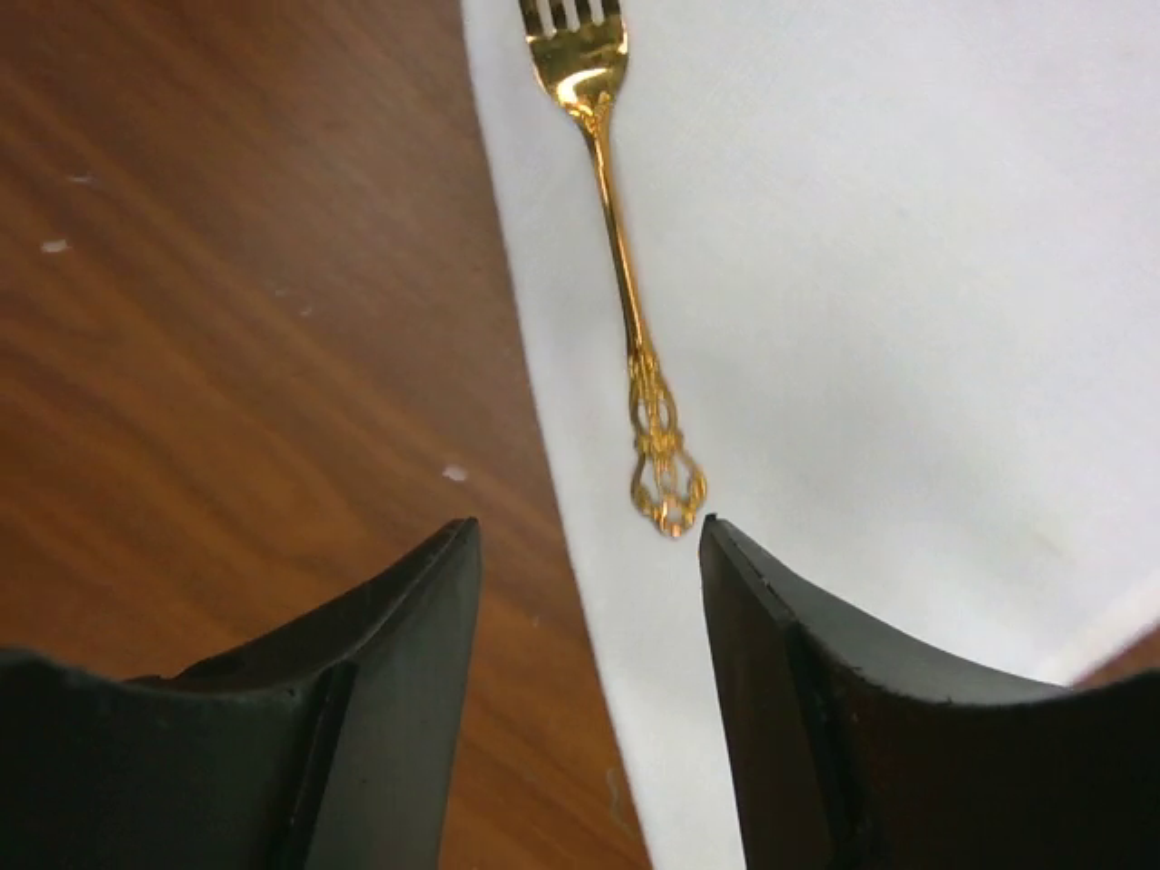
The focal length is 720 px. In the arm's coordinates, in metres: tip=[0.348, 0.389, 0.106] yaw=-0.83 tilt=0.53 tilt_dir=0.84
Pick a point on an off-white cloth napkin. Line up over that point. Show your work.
Off-white cloth napkin: pixel (892, 203)
Going straight down, the gripper lands at: (606, 404)
Error right in the picture ≈ 0.082 m
Error up in the picture ≈ 0.063 m
Picture right, in the arm's axes = (cos(yaw), sin(yaw)) = (cos(-0.83), sin(-0.83)) = (0.675, -0.738)
Picture up, in the arm's axes = (-sin(yaw), cos(yaw)) = (0.738, 0.675)
Move = error right × picture right + error up × picture up = 0.082 × (0.675, -0.738) + 0.063 × (0.738, 0.675) = (0.102, -0.018) m
Goal = tip + move = (0.348, 0.389) + (0.102, -0.018) = (0.450, 0.371) m
Distance to move = √(0.102² + (-0.018)²) = 0.104 m
Lined up already (within 0.02 m)? 0.104 ≥ 0.02, so no
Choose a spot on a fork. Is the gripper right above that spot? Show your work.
Fork: pixel (582, 53)
Going straight down, the gripper lands at: (606, 404)
Error right in the picture ≈ -0.007 m
Error up in the picture ≈ 0.103 m
Picture right, in the arm's axes = (cos(yaw), sin(yaw)) = (cos(-0.83), sin(-0.83)) = (0.675, -0.738)
Picture up, in the arm's axes = (-sin(yaw), cos(yaw)) = (0.738, 0.675)
Move = error right × picture right + error up × picture up = -0.007 × (0.675, -0.738) + 0.103 × (0.738, 0.675) = (0.071, 0.075) m
Goal = tip + move = (0.348, 0.389) + (0.071, 0.075) = (0.419, 0.464) m
Distance to move = √(0.071² + 0.075²) = 0.103 m
Lined up (within 0.02 m)? 0.103 ≥ 0.02, so no
